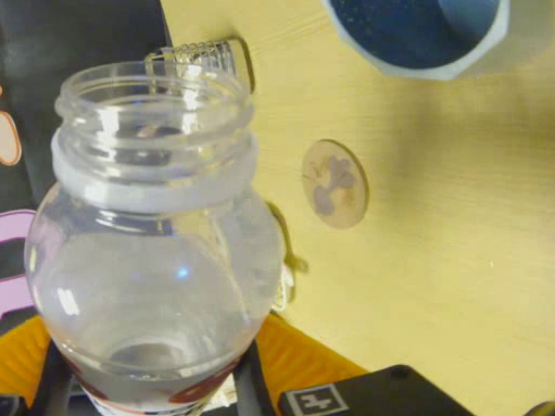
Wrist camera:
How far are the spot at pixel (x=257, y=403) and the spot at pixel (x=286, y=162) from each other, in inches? About 13.3 in, straight-line.
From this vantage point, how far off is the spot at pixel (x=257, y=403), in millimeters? Its depth is about 83 mm.
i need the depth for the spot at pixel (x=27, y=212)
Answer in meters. 0.578 m or so.
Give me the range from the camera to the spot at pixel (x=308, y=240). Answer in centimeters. It's about 41.6 cm away.
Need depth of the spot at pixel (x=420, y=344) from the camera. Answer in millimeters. 300 mm or so.
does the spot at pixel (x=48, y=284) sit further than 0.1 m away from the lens No
